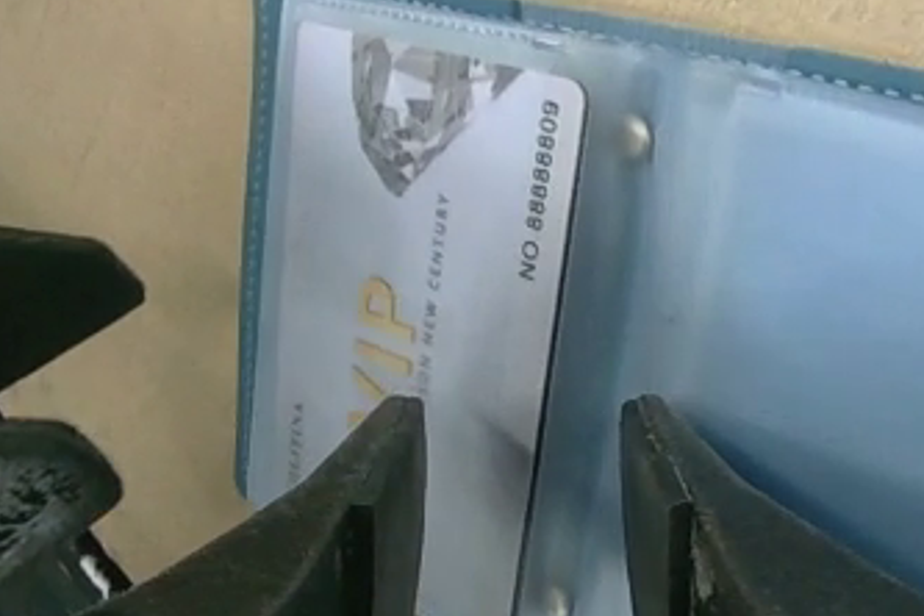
Looking at this photo, which direction (right or left) should the gripper shift to avoid the white VIP credit card seen at (431,162)?
1: left
2: right
=> 2
Does a forward move of 73 mm leave the gripper's fingertips short of the white VIP credit card seen at (431,162)?
1: No
2: Yes
=> 1
